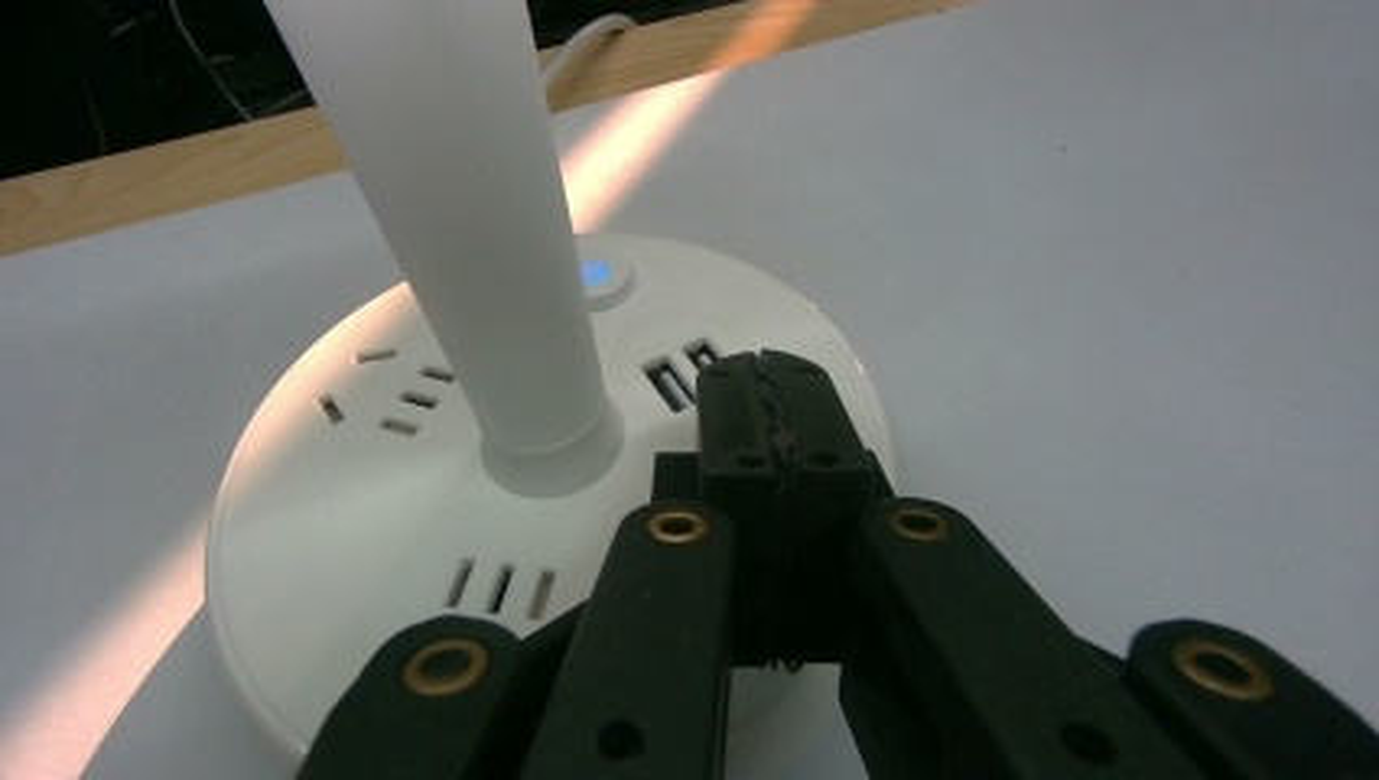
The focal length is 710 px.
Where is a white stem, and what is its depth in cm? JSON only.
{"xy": [473, 245], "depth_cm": 8.0}
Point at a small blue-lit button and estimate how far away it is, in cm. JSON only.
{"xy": [603, 277], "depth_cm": 14.5}
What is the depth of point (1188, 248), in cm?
18.8
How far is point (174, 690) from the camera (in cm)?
12.8
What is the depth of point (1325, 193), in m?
0.200
